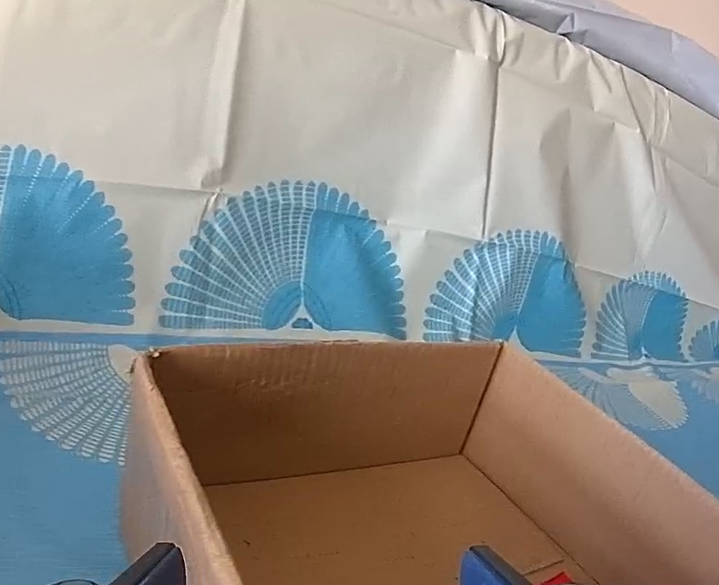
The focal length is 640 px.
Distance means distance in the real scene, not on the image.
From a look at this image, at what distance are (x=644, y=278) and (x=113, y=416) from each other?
777mm

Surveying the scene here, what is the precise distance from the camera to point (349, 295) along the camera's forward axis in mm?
665

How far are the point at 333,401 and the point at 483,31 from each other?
1.716 ft

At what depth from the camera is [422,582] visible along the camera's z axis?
350 mm

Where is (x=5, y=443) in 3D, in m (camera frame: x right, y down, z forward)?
(-0.265, 0.104, 0.411)

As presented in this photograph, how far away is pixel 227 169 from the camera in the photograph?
1.928 feet

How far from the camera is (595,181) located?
82.3 centimetres

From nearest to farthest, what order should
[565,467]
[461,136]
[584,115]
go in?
1. [565,467]
2. [461,136]
3. [584,115]

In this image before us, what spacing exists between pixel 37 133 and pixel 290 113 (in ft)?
0.800

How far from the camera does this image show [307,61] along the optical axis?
614mm

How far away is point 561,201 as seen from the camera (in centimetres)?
79.4

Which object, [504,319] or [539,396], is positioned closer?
[539,396]

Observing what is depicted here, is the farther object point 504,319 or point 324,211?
point 504,319

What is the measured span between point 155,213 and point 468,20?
1.409 ft

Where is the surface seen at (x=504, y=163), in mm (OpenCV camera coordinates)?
(173, -159, 741)

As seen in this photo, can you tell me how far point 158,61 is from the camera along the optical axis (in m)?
0.542

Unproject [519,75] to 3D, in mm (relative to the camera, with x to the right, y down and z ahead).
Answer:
(197, -274, 742)

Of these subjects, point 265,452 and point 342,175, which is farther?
point 342,175

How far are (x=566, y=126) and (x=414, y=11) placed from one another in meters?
0.257

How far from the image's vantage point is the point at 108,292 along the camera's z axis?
1.757ft

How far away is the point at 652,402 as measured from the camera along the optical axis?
773 millimetres

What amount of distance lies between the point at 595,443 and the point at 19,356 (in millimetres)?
458

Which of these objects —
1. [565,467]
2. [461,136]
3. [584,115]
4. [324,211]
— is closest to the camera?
[565,467]
